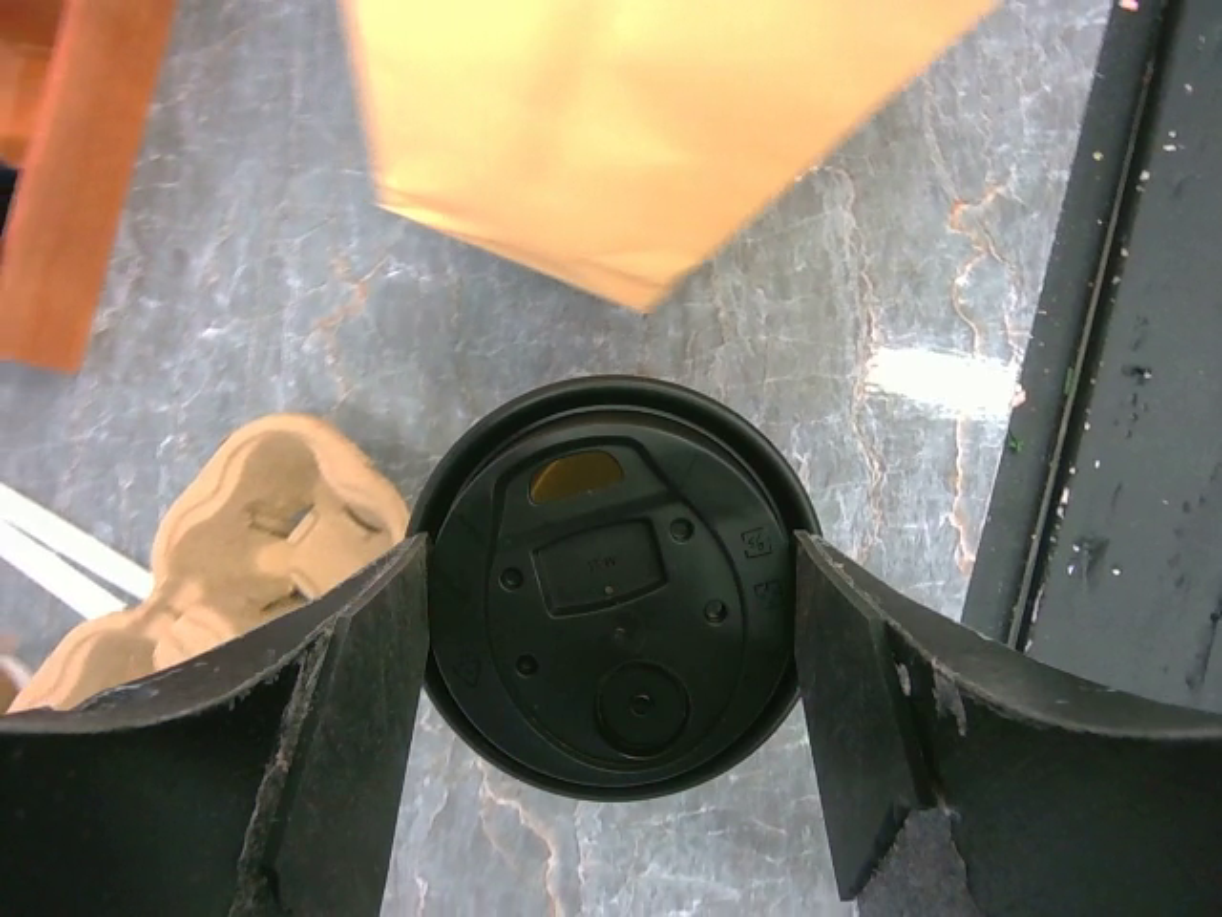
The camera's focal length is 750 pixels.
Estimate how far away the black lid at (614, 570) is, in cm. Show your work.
Physical span: about 8.3 cm
Edge pixels: (614, 377), (614, 797)
Apparent span = 797 - 377 = 420 px
Depth = focal length * physical span / apparent span = 750 * 8.3 / 420 = 14.8 cm
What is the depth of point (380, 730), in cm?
11.1
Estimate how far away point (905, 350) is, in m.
0.31
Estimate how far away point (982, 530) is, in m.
0.30
